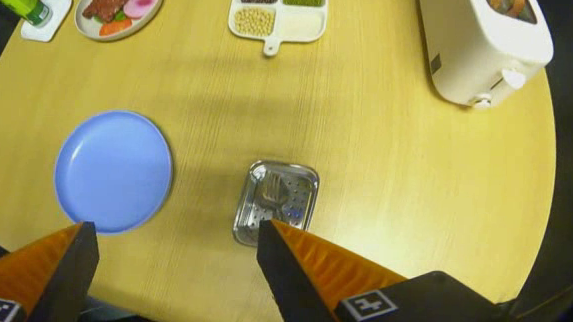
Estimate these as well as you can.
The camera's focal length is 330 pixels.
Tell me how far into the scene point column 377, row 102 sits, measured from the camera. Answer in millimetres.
Roughly 436 millimetres
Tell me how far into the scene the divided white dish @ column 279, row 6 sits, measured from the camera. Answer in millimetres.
Roughly 467 millimetres
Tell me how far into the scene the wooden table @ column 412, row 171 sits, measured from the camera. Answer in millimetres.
Roughly 414 millimetres
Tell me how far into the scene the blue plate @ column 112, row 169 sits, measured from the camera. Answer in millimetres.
Roughly 441 millimetres
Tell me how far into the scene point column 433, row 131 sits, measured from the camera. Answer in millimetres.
Roughly 422 millimetres
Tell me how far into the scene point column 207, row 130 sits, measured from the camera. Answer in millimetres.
Roughly 449 millimetres
